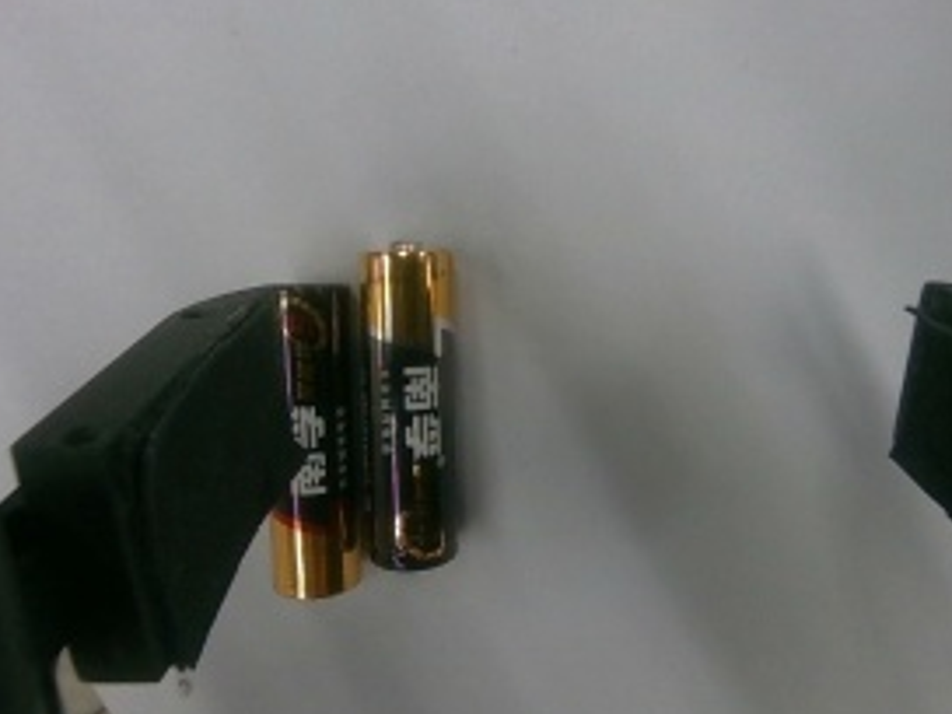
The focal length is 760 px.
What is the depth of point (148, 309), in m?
0.131
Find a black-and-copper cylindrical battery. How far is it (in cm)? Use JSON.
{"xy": [407, 271], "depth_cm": 11.3}
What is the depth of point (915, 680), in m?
0.124
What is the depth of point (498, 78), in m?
0.119
